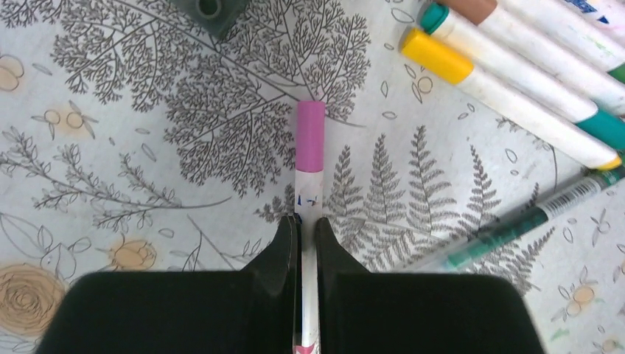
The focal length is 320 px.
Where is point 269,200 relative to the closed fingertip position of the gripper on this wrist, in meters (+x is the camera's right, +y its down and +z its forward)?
(-0.019, -0.009, 0.003)

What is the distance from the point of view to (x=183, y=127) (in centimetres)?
14.2

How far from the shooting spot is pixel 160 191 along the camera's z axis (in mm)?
147

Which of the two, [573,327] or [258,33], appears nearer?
[258,33]

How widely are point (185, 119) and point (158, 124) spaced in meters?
0.012

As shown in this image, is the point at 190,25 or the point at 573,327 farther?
the point at 573,327

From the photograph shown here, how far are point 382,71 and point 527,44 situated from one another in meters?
0.064

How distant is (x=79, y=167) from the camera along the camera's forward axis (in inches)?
5.57

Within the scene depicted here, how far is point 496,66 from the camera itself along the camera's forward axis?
0.141 m

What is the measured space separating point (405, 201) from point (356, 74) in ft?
0.217

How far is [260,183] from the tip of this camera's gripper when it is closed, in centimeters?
2.9

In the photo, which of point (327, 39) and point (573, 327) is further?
point (573, 327)

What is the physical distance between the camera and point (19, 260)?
148 millimetres

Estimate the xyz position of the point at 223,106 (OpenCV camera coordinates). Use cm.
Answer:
(-4.0, -3.3, 14.1)

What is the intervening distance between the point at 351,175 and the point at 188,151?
3.03 inches

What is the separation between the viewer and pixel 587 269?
6.98 inches

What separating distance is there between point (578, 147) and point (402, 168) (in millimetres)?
86

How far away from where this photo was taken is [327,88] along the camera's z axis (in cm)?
14.4

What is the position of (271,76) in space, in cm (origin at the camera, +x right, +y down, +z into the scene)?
(-1.9, -4.6, 14.0)

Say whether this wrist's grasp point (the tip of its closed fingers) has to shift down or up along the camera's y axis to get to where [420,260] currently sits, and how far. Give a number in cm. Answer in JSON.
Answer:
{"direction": "down", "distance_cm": 2.3}

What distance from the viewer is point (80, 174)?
0.142 meters

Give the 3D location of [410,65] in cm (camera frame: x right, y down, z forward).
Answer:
(4.4, -5.3, 14.4)

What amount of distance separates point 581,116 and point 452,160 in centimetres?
6.1

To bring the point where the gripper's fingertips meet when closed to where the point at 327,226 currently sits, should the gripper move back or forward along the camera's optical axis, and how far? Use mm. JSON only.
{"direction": "back", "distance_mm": 22}

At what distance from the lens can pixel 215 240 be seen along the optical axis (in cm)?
15.4
